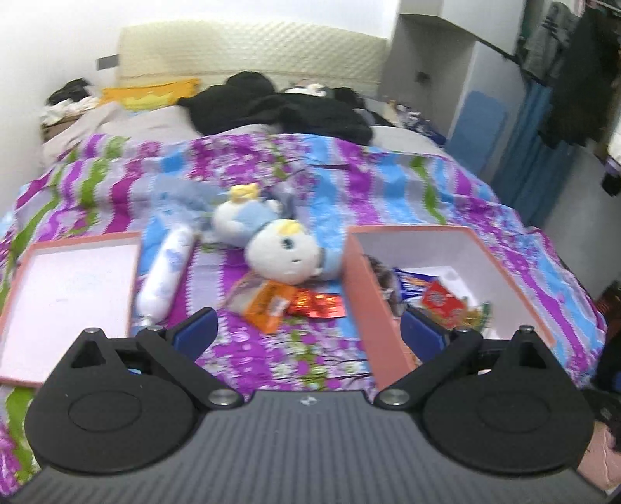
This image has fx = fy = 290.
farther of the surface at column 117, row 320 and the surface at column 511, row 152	The surface at column 511, row 152.
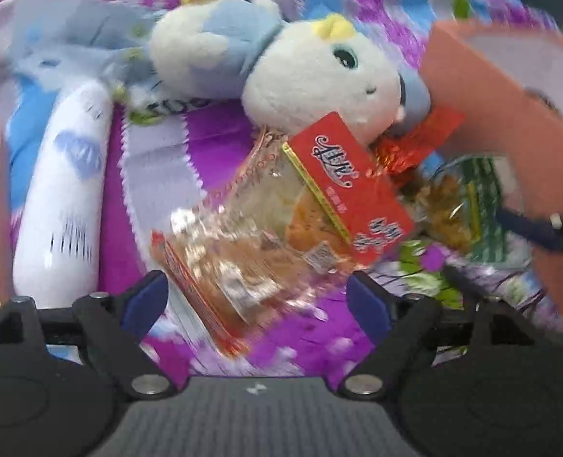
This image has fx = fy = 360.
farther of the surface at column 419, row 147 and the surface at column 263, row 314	The surface at column 419, row 147.
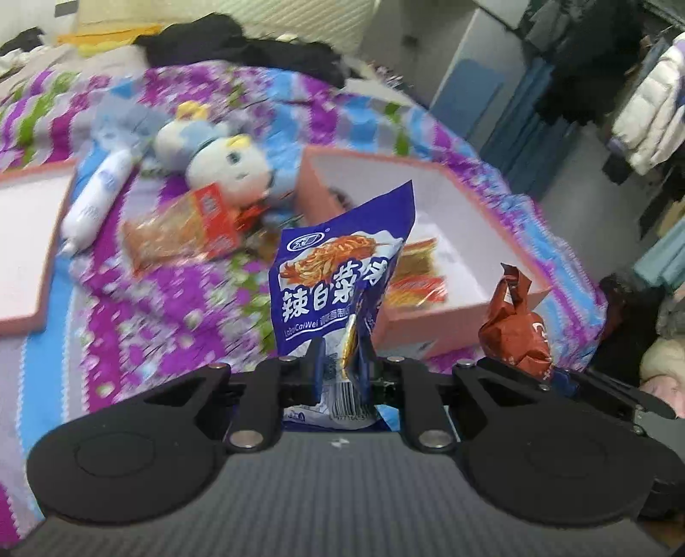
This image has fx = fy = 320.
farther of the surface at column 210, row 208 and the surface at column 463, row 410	The surface at column 210, row 208.
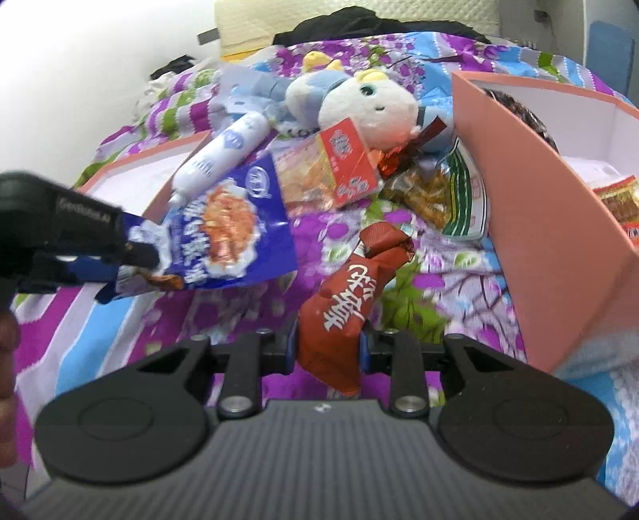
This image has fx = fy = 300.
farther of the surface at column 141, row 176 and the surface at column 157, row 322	The surface at column 141, row 176.
